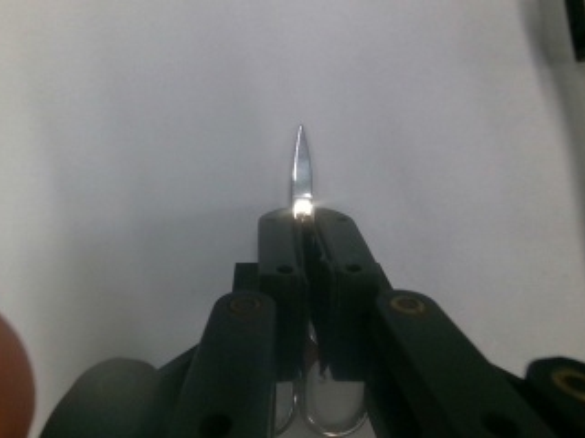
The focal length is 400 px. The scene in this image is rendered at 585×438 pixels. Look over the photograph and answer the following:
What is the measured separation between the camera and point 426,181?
11.2 cm

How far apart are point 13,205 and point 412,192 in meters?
0.12

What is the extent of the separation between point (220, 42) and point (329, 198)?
5.5cm

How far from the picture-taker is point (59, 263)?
0.378 feet

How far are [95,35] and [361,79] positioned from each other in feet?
0.26

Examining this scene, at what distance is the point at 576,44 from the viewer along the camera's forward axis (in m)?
0.10

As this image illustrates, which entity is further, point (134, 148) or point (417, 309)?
point (134, 148)

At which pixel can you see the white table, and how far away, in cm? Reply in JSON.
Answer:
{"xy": [108, 137], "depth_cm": 11.4}

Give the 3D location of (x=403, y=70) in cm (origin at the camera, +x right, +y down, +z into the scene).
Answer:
(3.0, -4.1, 11.2)

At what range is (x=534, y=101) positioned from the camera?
11.1 cm

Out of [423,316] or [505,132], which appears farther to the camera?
[505,132]

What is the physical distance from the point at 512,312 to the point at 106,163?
4.85 inches

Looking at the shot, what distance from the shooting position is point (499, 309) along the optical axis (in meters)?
0.11

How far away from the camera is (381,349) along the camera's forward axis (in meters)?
0.07

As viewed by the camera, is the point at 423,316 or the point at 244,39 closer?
the point at 423,316

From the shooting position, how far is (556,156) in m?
0.11

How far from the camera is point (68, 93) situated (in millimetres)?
114

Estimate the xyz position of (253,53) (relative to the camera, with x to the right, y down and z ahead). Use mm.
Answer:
(-11, -47, 113)
